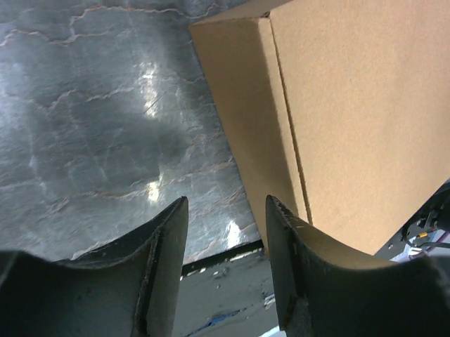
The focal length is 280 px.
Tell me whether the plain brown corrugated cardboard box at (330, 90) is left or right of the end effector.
I'd say right.
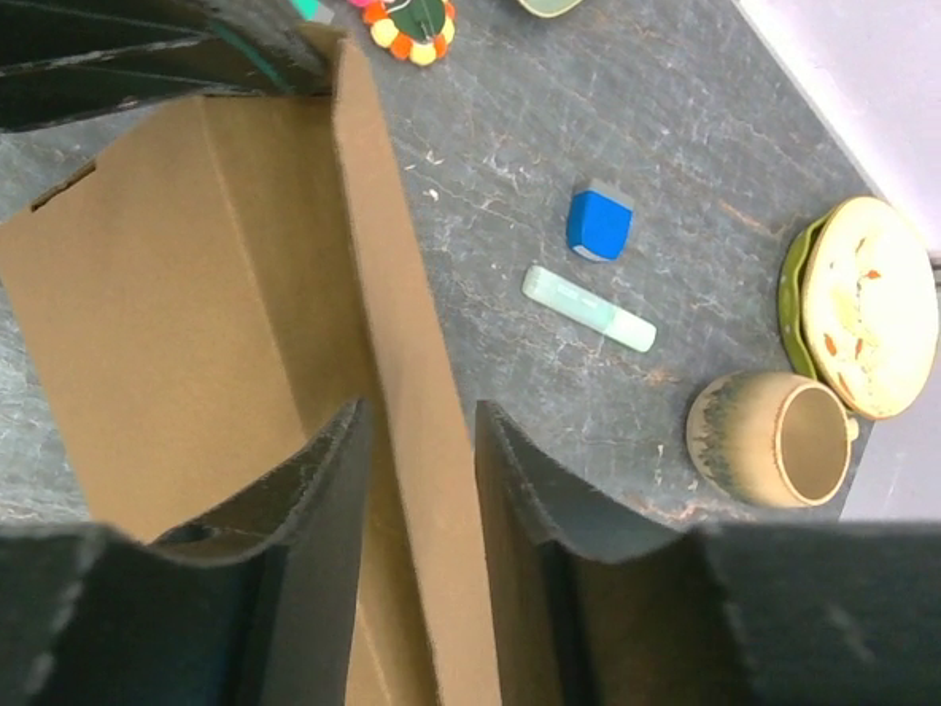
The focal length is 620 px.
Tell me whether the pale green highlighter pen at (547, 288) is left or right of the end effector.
I'd say right.
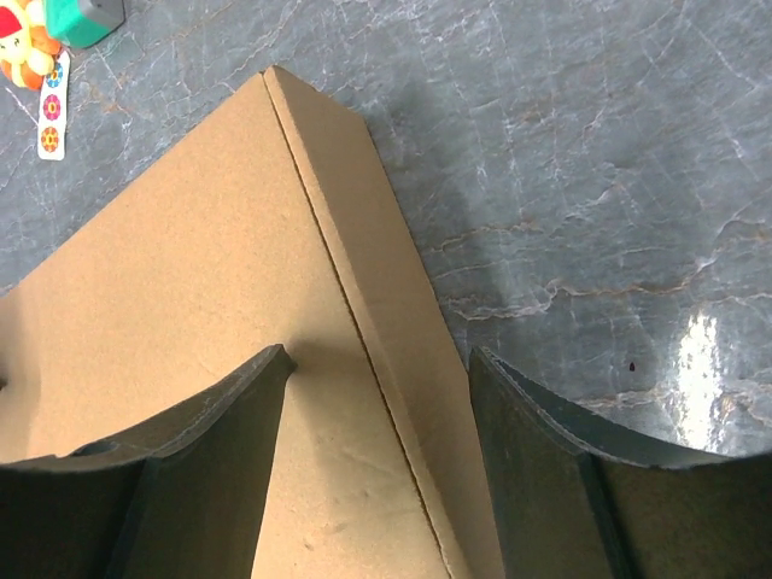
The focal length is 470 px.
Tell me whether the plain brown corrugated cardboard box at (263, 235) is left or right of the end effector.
I'd say left.
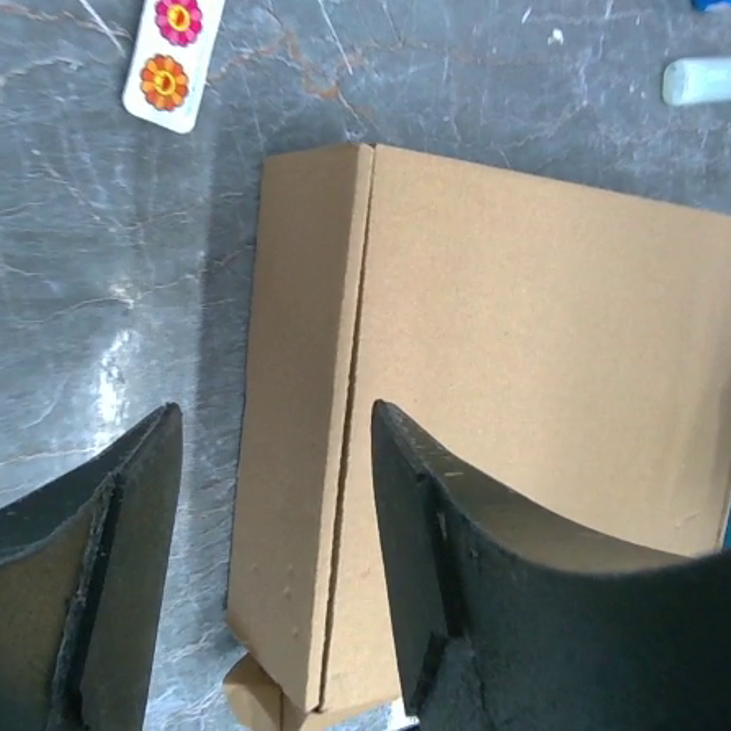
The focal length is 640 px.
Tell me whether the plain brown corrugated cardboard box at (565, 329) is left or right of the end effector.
I'd say right.
